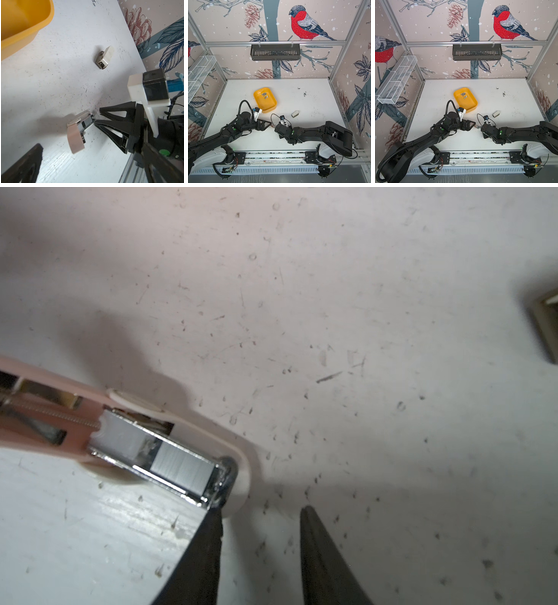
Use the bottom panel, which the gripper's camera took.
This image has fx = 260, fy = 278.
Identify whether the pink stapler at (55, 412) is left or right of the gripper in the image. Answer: left
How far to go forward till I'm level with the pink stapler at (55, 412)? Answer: about 0.009 meters
